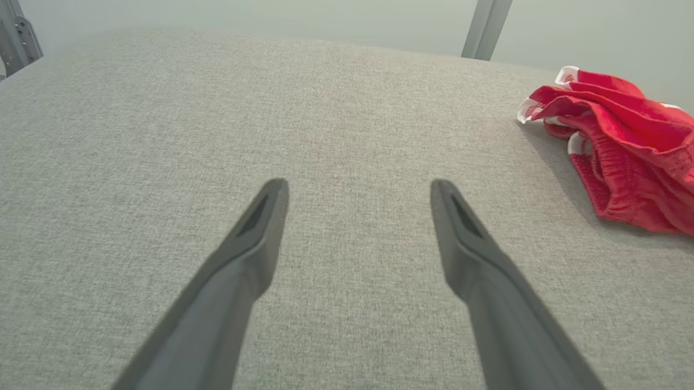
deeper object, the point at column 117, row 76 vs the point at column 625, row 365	the point at column 117, row 76
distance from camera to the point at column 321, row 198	222 millimeters
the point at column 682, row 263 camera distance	218 millimeters
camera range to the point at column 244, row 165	233 millimeters
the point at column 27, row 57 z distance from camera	708 millimeters
